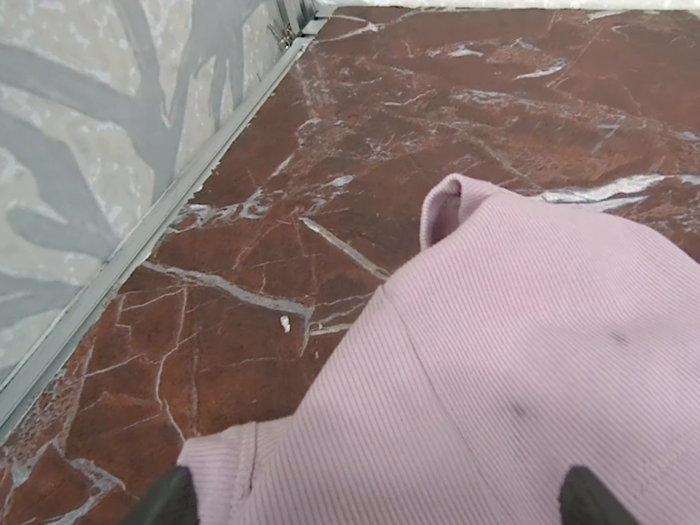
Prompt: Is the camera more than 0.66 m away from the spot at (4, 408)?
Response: No

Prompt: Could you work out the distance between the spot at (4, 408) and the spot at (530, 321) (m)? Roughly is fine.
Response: 0.27 m

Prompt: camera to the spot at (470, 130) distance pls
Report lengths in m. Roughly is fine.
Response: 0.30 m

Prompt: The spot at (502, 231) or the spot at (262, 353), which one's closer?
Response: The spot at (502, 231)

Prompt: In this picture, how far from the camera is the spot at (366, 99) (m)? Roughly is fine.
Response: 0.34 m

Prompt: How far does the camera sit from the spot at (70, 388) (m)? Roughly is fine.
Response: 0.25 m

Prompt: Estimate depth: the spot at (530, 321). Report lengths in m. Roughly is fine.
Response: 0.16 m

